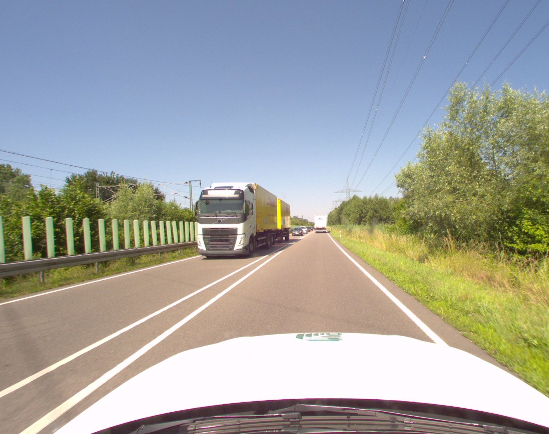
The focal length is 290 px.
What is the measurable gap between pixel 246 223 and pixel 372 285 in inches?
363

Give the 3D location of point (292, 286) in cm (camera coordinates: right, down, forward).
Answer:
(50, 173, 710)

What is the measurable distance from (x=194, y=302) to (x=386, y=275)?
17.1 ft

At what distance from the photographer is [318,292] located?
653cm

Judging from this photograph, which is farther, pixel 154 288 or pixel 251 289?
pixel 154 288

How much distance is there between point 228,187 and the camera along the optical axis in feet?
55.2

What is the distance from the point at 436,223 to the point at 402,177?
902 centimetres

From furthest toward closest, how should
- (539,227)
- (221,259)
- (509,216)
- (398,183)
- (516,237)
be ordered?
(398,183) → (221,259) → (509,216) → (516,237) → (539,227)

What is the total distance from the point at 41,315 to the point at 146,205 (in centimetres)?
1464

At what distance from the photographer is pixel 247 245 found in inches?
596

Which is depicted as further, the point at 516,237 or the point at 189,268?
the point at 189,268

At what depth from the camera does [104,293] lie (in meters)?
7.46

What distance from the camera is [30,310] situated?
20.7 ft

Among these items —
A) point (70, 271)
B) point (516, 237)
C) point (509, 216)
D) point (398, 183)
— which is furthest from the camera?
point (398, 183)

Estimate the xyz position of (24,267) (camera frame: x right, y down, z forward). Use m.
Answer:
(-6.50, 1.34, 8.56)

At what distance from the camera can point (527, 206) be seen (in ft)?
25.9

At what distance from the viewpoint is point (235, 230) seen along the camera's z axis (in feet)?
49.9

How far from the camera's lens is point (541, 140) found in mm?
7580

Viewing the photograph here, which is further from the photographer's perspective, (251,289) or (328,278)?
(328,278)

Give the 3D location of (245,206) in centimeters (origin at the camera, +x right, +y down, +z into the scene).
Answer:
(-153, -56, 1660)

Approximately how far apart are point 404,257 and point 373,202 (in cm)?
3334

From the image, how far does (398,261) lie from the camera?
34.3 ft

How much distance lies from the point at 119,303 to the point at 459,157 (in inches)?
548
